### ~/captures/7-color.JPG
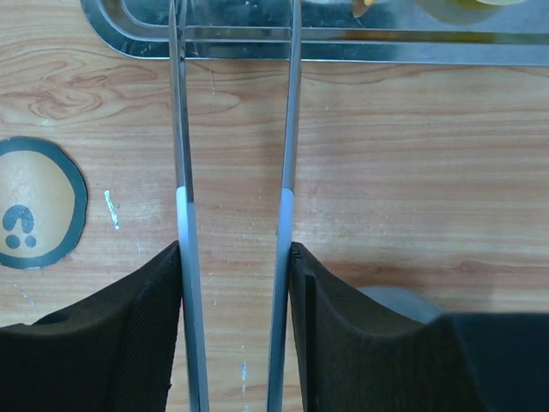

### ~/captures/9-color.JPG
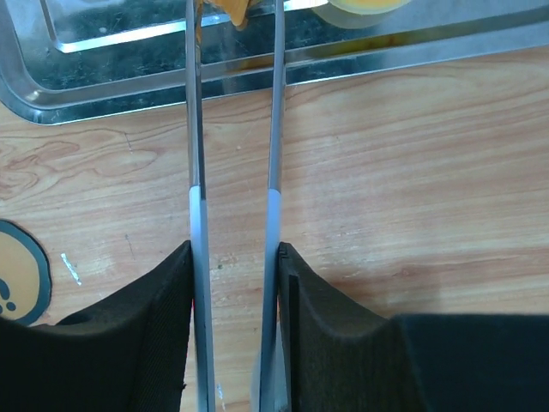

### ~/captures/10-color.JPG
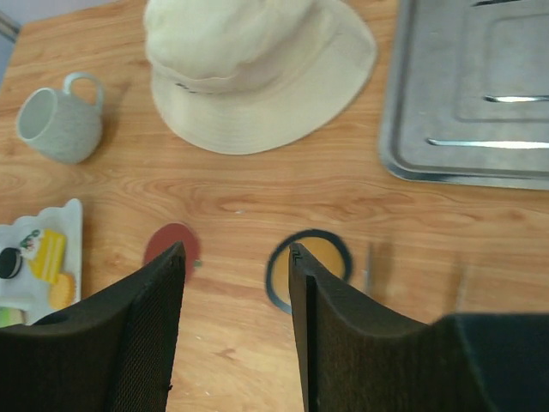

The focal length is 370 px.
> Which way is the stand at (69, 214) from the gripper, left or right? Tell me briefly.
My answer: left.
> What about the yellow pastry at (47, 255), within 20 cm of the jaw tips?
No.
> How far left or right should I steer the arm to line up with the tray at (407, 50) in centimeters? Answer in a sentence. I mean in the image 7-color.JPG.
My estimate is 9.3 cm right.
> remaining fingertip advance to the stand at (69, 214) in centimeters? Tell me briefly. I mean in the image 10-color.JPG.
23.3 cm from the fingertips.
